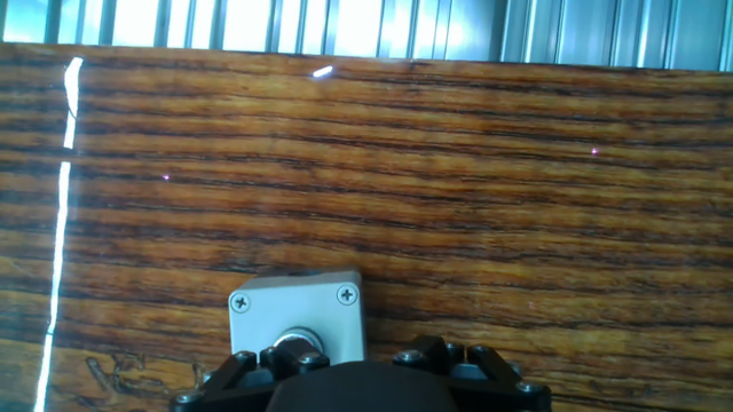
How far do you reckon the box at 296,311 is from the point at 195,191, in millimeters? 133 millimetres.
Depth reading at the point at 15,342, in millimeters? 366 millimetres.
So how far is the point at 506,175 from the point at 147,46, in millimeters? 266 millimetres.
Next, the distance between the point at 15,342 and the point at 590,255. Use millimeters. 407 millimetres.
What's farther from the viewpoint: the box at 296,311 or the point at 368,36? The point at 368,36.
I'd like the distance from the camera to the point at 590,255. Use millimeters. 357 millimetres.
